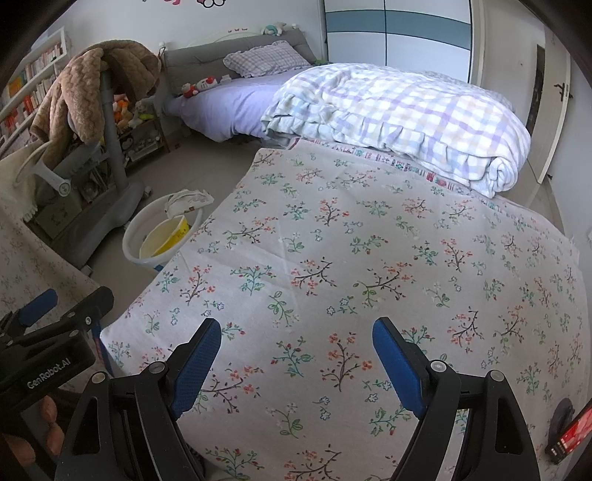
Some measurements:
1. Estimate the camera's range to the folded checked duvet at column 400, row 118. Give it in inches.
The camera is 14.0 inches from the folded checked duvet at column 400, row 118.
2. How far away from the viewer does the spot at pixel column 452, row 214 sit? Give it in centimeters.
About 32.2 centimeters from the camera.
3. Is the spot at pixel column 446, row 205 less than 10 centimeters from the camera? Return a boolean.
false
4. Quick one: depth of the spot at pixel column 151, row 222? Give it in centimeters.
Roughly 43.7 centimeters.
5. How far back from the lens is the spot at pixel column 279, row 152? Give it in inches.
It's 17.4 inches away.
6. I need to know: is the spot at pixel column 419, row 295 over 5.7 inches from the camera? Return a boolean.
true
